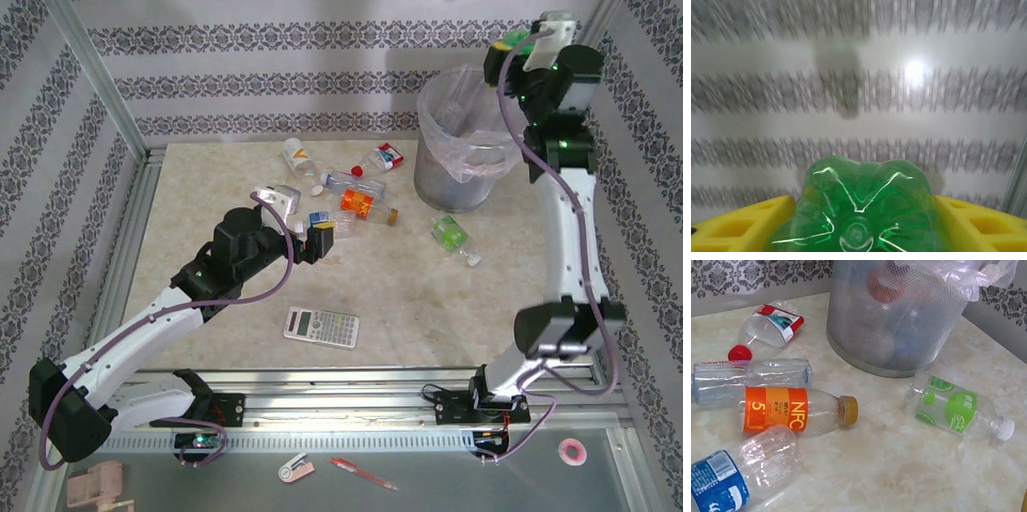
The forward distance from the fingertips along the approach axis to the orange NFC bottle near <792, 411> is 283 millimetres.
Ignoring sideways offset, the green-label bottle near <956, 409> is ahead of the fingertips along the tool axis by 341 millimetres.
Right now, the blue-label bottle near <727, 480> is 271 millimetres from the gripper tips.
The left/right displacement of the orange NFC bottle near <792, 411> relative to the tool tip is 75 millimetres to the left.
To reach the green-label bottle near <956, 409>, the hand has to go right.
